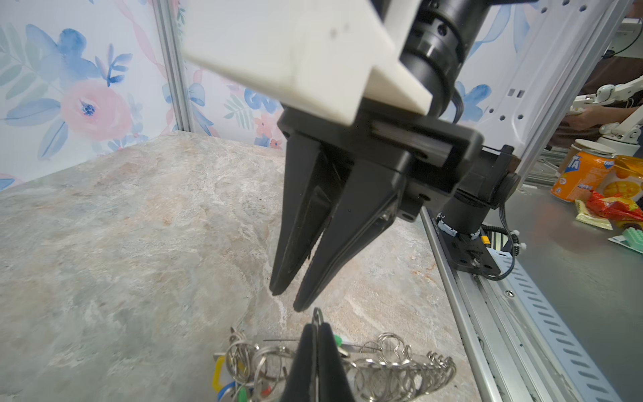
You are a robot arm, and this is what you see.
Of the point at (421, 96) and the point at (216, 348), the lower depth value goes to the point at (421, 96).
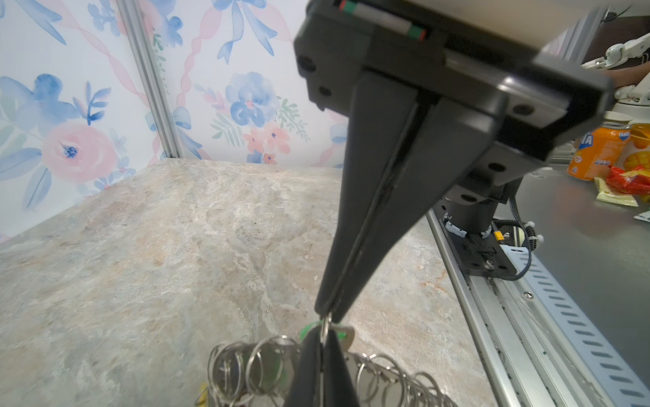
Of the point at (201, 212) and the point at (359, 186), the lower depth value goes to the point at (359, 186).
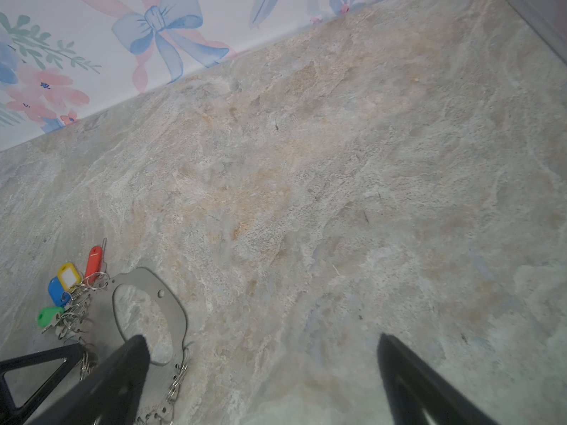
Of the point at (85, 181) and the point at (276, 396), the lower depth value goes to the point at (276, 396).
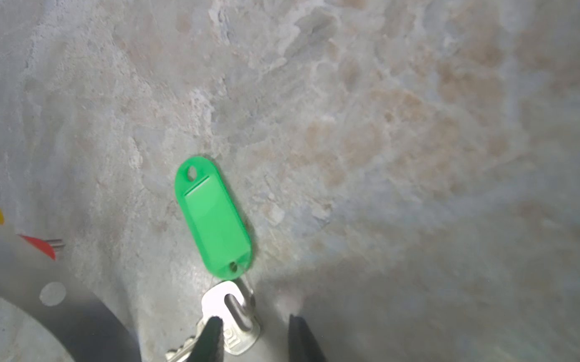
Of the point at (10, 92) and the point at (317, 243), the lower depth value goes to the point at (317, 243).
